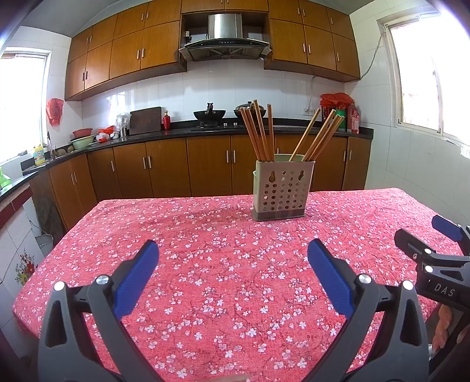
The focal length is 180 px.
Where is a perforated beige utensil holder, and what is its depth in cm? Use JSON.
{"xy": [281, 182], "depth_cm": 38.4}
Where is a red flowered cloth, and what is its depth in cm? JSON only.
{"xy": [232, 298], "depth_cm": 22.4}
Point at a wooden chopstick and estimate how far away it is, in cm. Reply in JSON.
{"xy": [323, 129], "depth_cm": 31.8}
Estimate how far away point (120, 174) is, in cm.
153.2
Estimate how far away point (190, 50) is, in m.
1.316
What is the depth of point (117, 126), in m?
1.768
